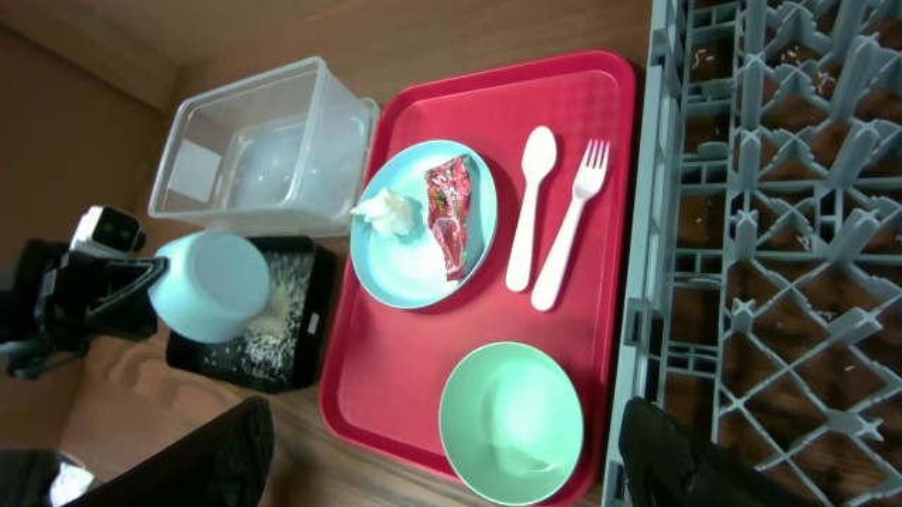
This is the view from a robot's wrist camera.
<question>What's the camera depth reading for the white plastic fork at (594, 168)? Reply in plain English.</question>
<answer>406 millimeters or so.</answer>
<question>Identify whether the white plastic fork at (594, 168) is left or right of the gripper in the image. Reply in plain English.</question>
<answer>right</answer>
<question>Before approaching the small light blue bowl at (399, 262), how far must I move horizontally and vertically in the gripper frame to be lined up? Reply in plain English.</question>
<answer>Go 54 millimeters to the left and 146 millimeters down.</answer>
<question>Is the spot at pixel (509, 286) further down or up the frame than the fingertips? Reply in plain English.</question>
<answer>In the frame, the spot at pixel (509, 286) appears further up.</answer>
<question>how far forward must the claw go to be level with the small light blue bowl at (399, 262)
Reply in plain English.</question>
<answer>377 millimeters forward.</answer>
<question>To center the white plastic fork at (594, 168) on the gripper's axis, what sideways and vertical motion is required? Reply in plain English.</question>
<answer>To center the white plastic fork at (594, 168) on the tool axis, the gripper moves 129 millimeters to the right and 29 millimeters down.</answer>
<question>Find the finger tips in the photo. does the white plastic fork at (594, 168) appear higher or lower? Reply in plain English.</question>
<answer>The white plastic fork at (594, 168) is higher in the photo.</answer>
